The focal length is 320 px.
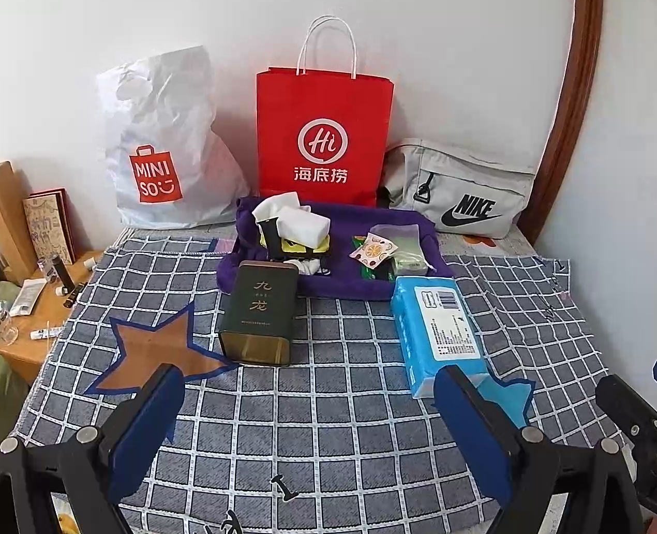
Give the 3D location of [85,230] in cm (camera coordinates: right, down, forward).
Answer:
(-68.0, -11.1, 70.0)

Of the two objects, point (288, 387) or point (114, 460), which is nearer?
point (114, 460)

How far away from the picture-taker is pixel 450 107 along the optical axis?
605 mm

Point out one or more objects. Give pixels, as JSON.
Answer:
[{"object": "cluttered nightstand", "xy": [35, 334]}]

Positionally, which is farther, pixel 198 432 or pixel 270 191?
pixel 270 191

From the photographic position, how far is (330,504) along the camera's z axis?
24.8cm

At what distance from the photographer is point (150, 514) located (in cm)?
20.3

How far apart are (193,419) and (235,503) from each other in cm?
10.3

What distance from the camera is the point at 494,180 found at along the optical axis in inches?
22.98

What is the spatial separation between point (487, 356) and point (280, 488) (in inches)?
13.00

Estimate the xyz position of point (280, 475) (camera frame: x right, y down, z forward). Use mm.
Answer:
(-45, 207, 265)

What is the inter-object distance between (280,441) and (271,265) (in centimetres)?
21.9

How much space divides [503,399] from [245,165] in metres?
0.644

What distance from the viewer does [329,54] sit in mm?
519

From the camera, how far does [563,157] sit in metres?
0.626

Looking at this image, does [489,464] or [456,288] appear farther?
[456,288]

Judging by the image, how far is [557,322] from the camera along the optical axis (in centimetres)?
46.2

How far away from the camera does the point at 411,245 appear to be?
0.526 metres
